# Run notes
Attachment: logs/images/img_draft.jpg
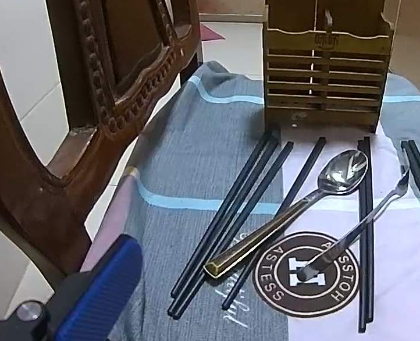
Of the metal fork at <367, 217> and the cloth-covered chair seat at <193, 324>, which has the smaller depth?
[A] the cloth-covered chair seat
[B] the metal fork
A
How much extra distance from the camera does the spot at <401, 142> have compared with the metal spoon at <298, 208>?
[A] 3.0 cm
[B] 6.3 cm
B
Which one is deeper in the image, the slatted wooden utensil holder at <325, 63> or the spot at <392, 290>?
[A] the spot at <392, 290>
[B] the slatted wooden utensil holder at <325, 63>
B
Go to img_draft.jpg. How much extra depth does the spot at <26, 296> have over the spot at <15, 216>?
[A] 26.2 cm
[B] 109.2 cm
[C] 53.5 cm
C
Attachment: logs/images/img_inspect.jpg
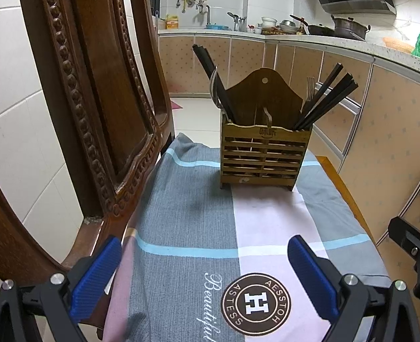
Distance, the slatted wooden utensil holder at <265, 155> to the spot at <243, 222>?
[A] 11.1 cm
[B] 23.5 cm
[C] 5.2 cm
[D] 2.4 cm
A
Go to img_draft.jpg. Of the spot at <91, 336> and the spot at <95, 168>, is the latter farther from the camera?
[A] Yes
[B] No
A
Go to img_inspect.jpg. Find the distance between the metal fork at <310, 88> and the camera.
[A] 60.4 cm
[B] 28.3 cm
B
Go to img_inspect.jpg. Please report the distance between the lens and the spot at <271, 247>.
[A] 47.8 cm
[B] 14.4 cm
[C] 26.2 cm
C
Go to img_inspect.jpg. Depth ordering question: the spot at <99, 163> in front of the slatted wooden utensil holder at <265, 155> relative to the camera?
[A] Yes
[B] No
A
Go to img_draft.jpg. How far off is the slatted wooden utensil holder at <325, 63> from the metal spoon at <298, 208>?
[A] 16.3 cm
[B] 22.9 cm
A
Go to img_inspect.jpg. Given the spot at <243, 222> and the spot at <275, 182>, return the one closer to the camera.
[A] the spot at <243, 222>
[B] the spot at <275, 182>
A
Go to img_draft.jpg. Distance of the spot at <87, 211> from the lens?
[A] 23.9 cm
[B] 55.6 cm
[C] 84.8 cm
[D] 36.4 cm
A
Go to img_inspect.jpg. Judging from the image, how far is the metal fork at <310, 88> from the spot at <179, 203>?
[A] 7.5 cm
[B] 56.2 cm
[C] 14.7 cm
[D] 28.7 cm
D
